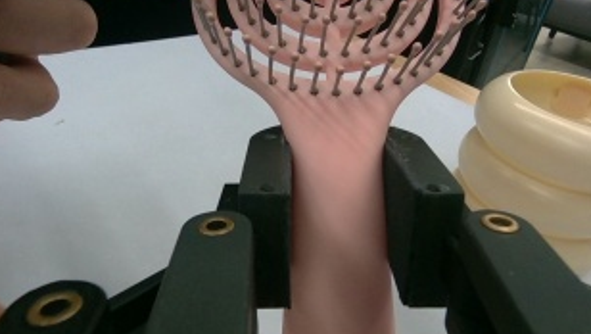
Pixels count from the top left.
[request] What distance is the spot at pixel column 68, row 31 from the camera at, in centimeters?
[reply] The camera is 14.5 centimeters from the spot at pixel column 68, row 31.
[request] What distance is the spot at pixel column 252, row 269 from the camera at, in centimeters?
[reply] The camera is 6.5 centimeters from the spot at pixel column 252, row 269.
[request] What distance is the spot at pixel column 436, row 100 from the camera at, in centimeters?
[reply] The camera is 45.2 centimeters from the spot at pixel column 436, row 100.
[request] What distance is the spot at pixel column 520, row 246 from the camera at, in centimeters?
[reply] The camera is 6.8 centimeters from the spot at pixel column 520, row 246.
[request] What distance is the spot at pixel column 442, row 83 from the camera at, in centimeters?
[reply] The camera is 54.2 centimeters from the spot at pixel column 442, row 83.
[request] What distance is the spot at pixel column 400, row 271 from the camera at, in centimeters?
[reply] The camera is 8.7 centimeters from the spot at pixel column 400, row 271.
